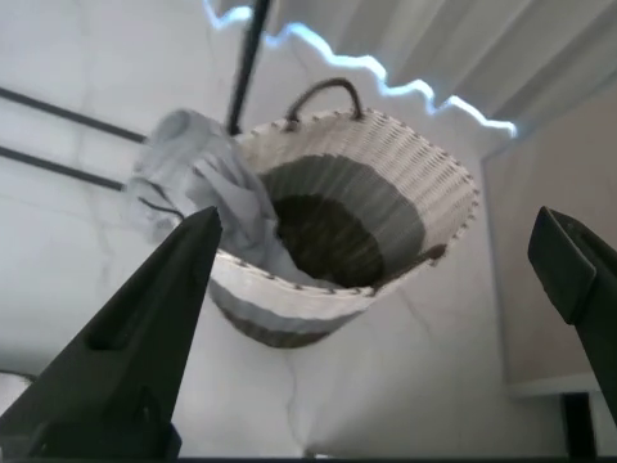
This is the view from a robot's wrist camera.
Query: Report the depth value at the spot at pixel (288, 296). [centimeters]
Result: roughly 59.6 centimeters
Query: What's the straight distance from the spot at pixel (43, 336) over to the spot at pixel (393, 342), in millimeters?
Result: roughly 780 millimeters
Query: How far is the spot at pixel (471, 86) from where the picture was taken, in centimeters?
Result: roughly 144.3 centimeters
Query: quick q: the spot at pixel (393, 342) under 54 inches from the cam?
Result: yes
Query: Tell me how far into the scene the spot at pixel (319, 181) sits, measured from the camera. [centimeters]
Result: roughly 92.9 centimeters
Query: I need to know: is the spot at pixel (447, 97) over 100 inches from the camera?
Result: no
